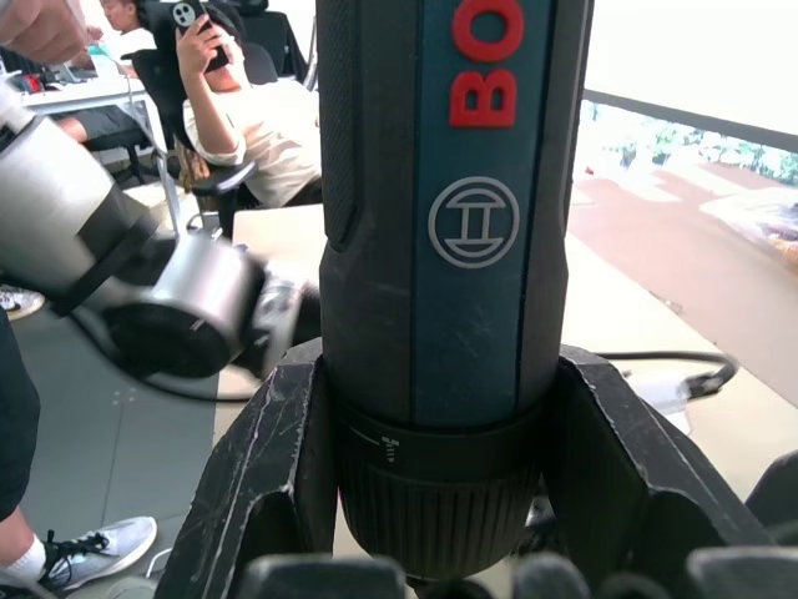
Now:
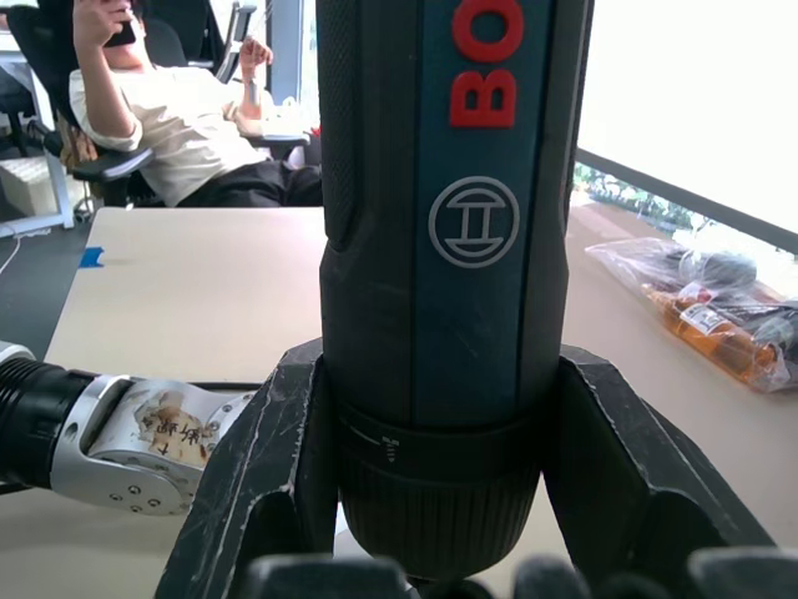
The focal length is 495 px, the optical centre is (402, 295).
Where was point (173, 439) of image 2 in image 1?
hidden
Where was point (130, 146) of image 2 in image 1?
[236, 160]
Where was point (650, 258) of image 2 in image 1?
[774, 209]
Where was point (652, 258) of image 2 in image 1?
[777, 209]
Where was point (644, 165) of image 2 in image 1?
[756, 116]
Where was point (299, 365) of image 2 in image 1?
on the gripper
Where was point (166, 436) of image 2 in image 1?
hidden
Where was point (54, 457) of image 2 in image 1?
hidden
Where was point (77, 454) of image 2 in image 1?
hidden
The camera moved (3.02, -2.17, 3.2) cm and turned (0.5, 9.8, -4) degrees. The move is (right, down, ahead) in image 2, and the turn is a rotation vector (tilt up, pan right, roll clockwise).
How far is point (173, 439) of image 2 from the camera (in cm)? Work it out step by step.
In image 1: hidden, so can't triangulate
Depth ≈ 22.2 cm
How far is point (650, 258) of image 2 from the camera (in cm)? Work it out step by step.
In image 1: (774, 209)
Lens distortion: small
With the camera's turn undone = (774, 209) rotated by (-0.5, -9.8, 4) degrees = (660, 243)
Disparity in y = 243 − 258 = -15 px
Pixels from centre = 243 − 295 = -52 px
Depth = (focal length × move down − pixels from centre × move ahead) ÷ disparity = (495 × (-2.17) − (-52) × 3.2) ÷ (-15) = (-1074.15 − (-166.4)) ÷ (-15) = -907.75 ÷ (-15) = 60.5 cm
